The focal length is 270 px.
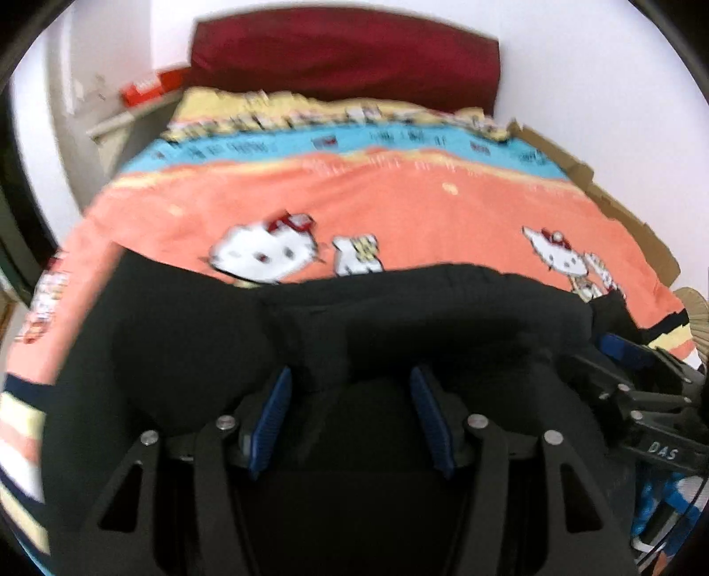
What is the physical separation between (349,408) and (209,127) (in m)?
0.97

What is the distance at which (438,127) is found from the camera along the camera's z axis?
2.553 feet

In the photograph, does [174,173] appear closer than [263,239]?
No

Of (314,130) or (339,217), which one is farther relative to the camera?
(314,130)

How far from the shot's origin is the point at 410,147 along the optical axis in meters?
0.63

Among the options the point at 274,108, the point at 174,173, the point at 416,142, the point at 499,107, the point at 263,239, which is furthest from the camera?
the point at 499,107

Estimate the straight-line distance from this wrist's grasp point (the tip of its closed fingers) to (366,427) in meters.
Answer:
0.03

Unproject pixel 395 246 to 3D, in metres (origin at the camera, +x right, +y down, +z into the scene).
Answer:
(0.061, -0.072, 0.365)

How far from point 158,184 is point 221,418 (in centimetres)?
61.7

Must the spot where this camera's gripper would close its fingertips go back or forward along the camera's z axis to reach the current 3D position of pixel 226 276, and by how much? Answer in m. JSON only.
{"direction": "forward", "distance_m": 0.152}

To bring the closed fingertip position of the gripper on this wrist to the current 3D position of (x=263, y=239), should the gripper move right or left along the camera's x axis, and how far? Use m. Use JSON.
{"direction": "left", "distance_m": 0.112}

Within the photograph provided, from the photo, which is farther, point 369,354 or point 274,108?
point 274,108

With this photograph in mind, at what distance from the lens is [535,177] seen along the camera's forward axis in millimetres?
644

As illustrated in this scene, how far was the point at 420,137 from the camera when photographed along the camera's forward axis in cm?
70.2

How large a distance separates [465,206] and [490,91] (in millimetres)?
1039

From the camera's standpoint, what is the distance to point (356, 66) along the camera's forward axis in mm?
806

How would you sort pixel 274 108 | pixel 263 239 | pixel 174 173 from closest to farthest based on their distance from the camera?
1. pixel 263 239
2. pixel 174 173
3. pixel 274 108

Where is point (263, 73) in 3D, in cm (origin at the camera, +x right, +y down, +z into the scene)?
(-35.2, -90.5, 76.8)

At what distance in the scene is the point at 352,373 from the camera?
4.99 inches

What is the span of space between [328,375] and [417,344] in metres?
0.04

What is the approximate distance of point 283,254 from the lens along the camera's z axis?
316 millimetres

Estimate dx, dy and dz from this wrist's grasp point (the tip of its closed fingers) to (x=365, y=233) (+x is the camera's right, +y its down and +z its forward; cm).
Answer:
(2.1, -12.7, 24.5)

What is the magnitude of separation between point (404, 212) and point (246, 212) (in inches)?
9.91

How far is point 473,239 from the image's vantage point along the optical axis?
395mm

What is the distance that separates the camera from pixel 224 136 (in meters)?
0.65

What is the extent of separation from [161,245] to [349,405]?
1.179ft

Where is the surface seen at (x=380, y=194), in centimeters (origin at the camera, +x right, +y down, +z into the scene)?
(5.2, -18.5, 45.6)
